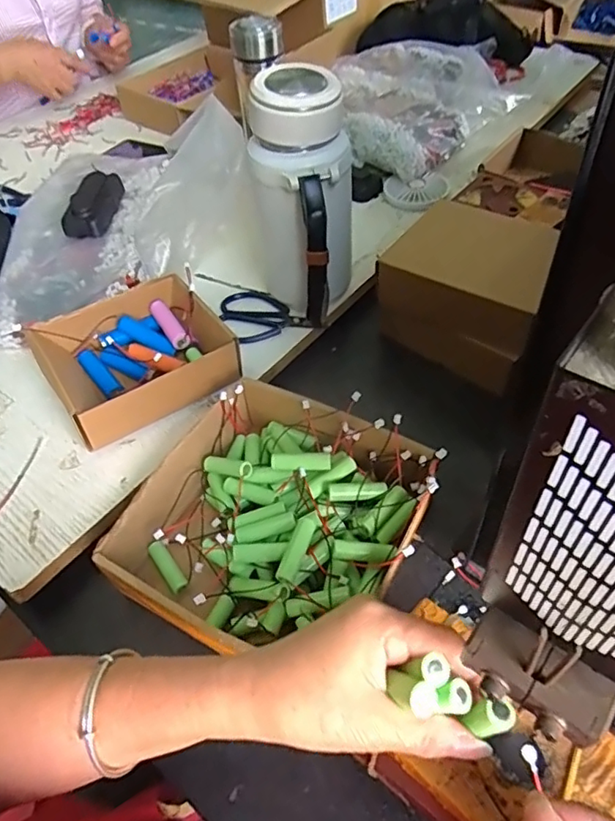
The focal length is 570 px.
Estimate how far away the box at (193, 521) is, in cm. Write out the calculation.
Endpoints: (341, 411), (195, 640)
Real size: about 21.9 cm
Size in the image = sqrt((341 - 195)^2 + (640 - 411)^2) = 272 px
Distance = focal length * real size / size in the image = 570 * 21.9 / 272 = 45.9 cm
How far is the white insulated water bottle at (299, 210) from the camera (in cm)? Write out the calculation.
Endpoints: (285, 62), (320, 326)
Real size: about 25.5 cm
Size in the image = sqrt((320 - 285)^2 + (326 - 62)^2) = 266 px
Distance = focal length * real size / size in the image = 570 * 25.5 / 266 = 54.6 cm
